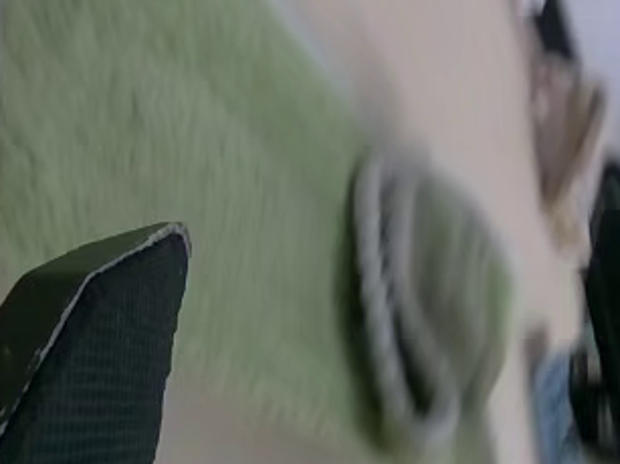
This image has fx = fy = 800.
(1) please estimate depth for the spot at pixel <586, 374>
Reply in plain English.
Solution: I'd estimate 29.3 centimetres.
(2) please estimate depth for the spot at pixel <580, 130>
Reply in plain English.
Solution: I'd estimate 73.7 centimetres.
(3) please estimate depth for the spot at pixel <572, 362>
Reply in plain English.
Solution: I'd estimate 30.6 centimetres.
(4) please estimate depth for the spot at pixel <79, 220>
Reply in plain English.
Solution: I'd estimate 14.8 centimetres.
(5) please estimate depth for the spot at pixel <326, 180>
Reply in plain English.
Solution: I'd estimate 26.2 centimetres.
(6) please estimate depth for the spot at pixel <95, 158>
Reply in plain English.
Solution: I'd estimate 15.5 centimetres.
